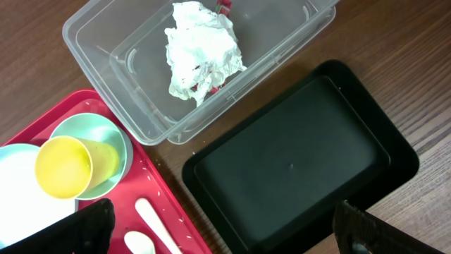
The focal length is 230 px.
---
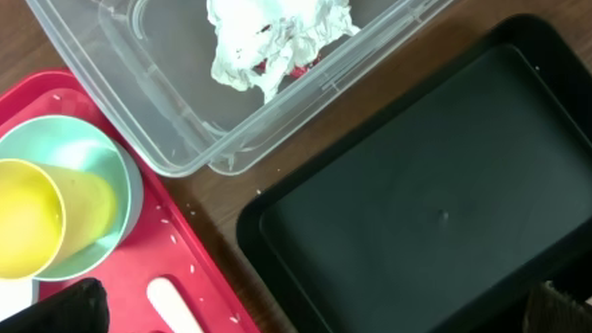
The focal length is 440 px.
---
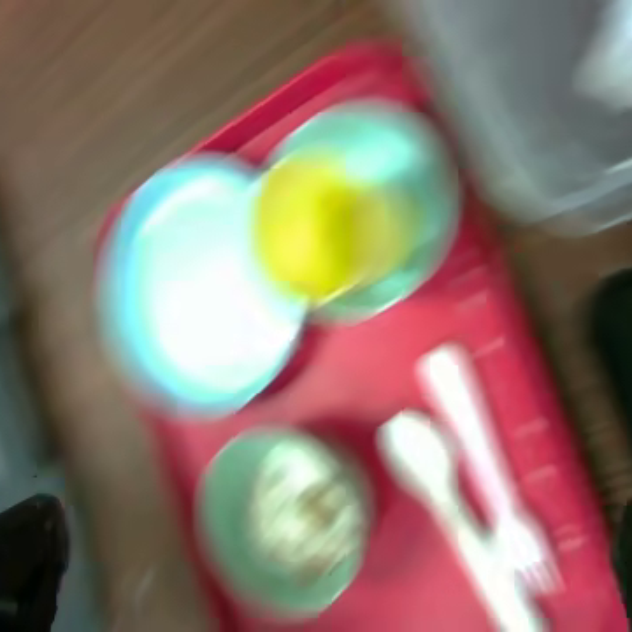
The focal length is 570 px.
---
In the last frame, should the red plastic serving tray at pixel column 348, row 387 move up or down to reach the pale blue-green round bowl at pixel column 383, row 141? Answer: up
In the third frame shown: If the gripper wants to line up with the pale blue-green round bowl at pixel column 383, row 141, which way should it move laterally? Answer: right
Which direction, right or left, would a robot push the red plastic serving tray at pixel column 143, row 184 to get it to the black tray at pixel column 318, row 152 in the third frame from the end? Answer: right
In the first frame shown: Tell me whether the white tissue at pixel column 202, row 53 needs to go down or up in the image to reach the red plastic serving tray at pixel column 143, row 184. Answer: down
